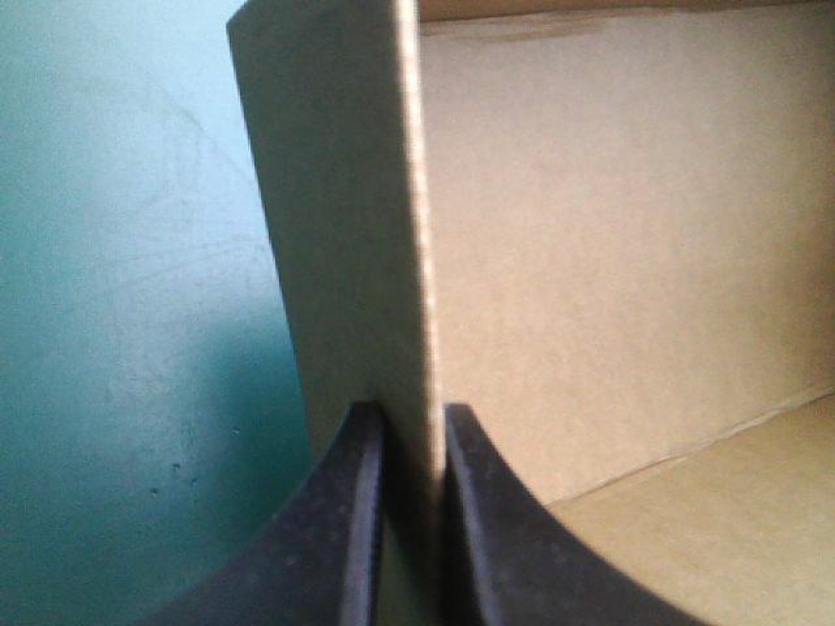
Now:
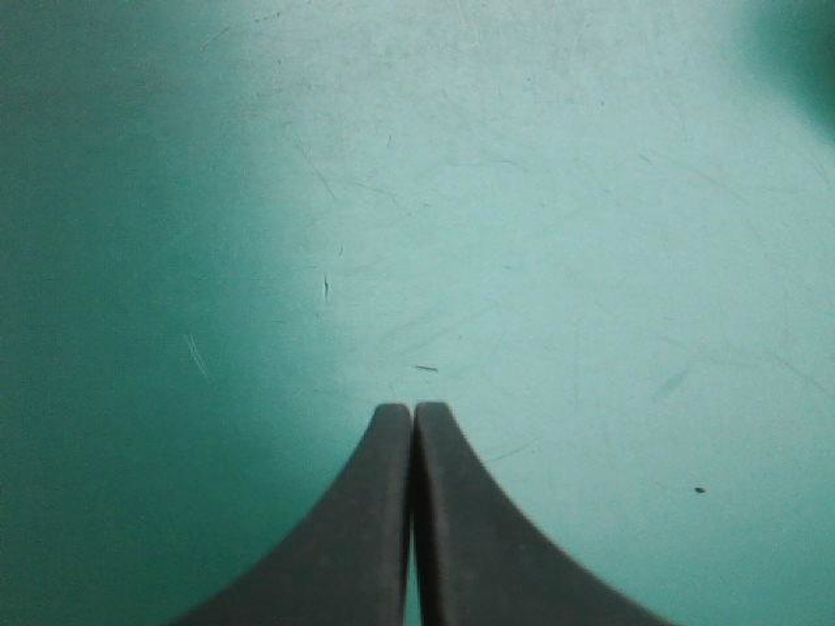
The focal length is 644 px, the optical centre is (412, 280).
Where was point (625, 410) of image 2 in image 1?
out of view
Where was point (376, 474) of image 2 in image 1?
on the gripper
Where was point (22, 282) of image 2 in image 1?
out of view
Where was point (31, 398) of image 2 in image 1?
out of view
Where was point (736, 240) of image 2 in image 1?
out of view
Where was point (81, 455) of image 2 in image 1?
out of view
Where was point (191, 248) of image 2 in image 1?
out of view
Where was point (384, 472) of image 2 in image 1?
on the gripper
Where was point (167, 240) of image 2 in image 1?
out of view
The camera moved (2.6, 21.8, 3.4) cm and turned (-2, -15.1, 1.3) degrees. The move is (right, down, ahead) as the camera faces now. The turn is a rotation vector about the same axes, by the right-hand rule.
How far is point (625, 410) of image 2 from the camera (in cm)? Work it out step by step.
Same point in image 1: out of view, so can't triangulate
Estimated depth ≈ 25.0 cm
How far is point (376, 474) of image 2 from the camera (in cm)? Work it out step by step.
Same point in image 1: it moves with the camera, so can't triangulate
Estimated depth ≈ 8.9 cm
